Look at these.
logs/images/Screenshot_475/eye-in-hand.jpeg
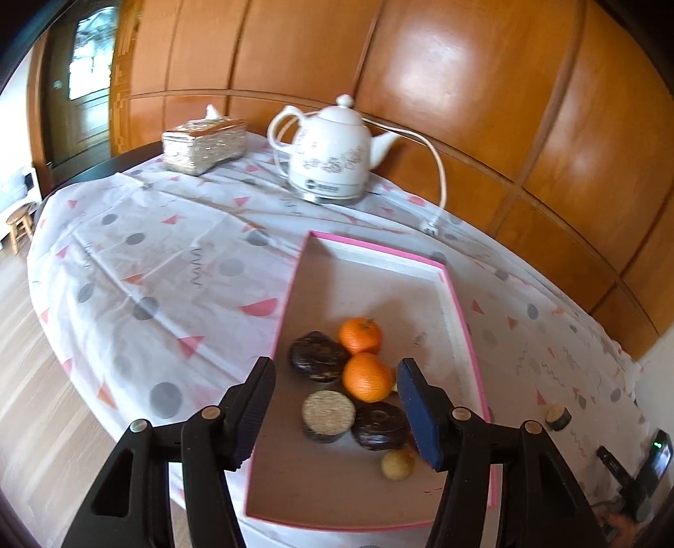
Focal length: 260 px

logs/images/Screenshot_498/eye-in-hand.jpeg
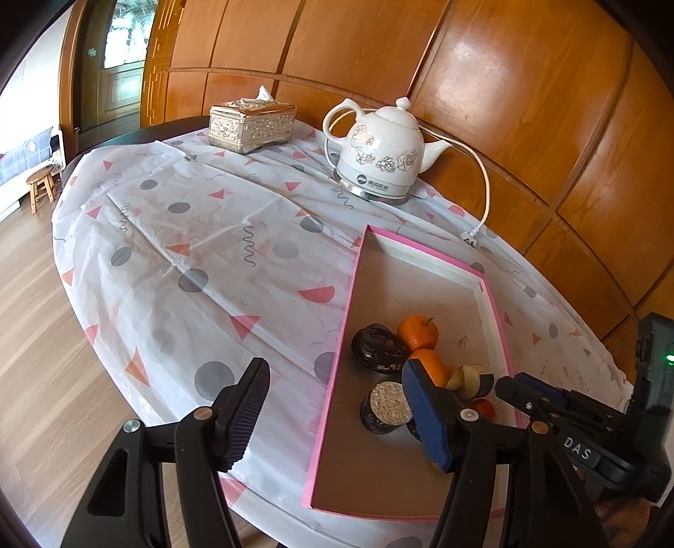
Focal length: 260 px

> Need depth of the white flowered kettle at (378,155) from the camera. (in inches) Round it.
15
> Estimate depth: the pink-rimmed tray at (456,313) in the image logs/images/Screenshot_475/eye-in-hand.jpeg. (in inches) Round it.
11
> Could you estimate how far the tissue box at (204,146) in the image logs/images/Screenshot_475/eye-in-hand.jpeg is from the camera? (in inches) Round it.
16
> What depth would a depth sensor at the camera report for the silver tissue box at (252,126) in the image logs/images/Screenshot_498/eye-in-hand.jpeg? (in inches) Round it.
16
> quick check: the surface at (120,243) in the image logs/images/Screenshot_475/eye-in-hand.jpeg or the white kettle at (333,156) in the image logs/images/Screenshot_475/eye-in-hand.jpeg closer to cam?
surface at (120,243) in the image logs/images/Screenshot_475/eye-in-hand.jpeg
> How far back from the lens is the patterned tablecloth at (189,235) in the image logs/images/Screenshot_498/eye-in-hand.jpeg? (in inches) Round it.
10
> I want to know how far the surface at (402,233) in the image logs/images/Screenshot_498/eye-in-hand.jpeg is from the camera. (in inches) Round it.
14
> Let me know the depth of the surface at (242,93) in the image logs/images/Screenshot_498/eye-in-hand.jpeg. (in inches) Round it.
24
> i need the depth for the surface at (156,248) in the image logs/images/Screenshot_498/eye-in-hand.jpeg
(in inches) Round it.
9
